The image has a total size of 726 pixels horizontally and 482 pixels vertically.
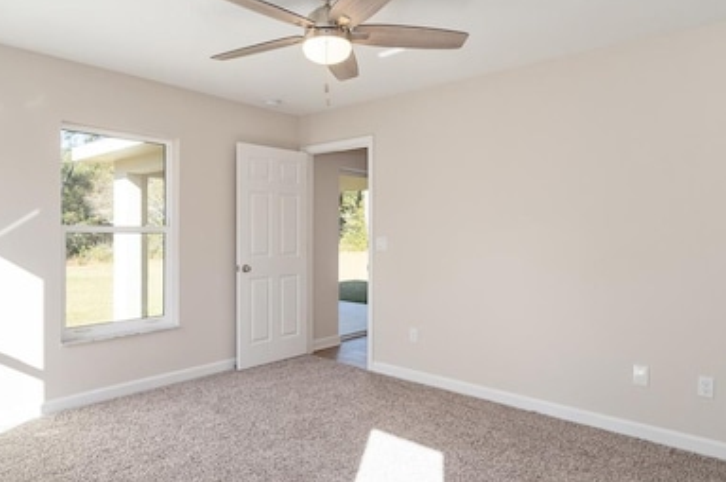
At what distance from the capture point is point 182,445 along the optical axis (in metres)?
2.96

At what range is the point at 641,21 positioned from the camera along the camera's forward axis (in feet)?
9.72

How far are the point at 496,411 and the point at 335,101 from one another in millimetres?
2895

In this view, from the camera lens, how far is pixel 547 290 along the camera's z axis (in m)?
3.63

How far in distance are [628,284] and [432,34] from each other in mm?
2049

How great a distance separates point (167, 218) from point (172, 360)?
117 centimetres

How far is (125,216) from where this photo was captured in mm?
3972

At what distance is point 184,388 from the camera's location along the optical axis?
399 cm

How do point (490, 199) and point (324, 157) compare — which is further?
point (324, 157)

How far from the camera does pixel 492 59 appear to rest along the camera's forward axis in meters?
3.58

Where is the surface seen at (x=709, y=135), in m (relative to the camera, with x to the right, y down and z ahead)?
(1.94, -0.60, 3.01)

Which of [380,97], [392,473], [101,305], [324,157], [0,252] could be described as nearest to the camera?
[392,473]

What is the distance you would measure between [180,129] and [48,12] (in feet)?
5.03

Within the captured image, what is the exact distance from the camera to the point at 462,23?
2.95m

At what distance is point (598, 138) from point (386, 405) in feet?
7.55

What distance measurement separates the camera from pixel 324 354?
5.18 m

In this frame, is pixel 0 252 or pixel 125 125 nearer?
pixel 0 252

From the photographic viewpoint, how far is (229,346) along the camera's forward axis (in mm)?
4568

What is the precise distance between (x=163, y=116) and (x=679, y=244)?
3.73 meters

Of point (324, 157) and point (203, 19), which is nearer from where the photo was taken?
point (203, 19)

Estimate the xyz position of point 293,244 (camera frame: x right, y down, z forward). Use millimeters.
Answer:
(-691, 35, 5009)

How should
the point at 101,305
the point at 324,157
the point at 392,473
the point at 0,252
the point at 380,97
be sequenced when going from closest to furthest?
the point at 392,473, the point at 0,252, the point at 101,305, the point at 380,97, the point at 324,157

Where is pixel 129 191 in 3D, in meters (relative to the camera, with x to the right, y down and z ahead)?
(-1.88, -0.39, 4.01)
